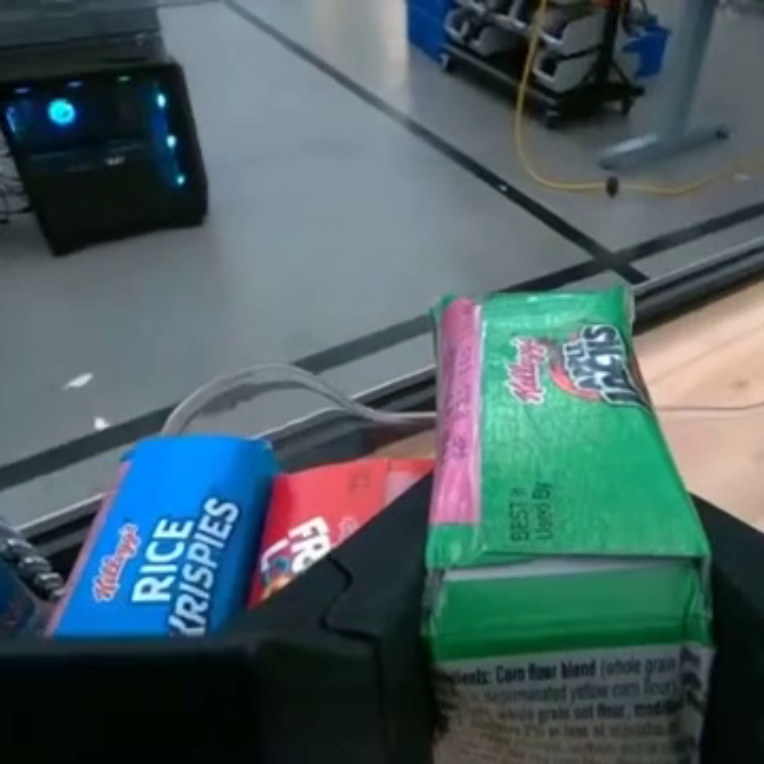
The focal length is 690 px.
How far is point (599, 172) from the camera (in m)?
2.618
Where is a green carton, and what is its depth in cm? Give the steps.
Pixel: (567, 622)
Opposite edges: (430, 529), (699, 524)
Size in pixels = sqrt((699 - 430)**2 + (529 - 524)**2) = 269 px
Real size ~ 2.9 cm
Depth = focal length * real size / size in pixels = 690 * 2.9 / 269 = 7.4 cm
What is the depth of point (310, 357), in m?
1.706
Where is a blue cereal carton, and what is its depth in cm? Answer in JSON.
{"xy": [162, 574], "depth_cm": 12.4}
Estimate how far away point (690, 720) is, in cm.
7.4
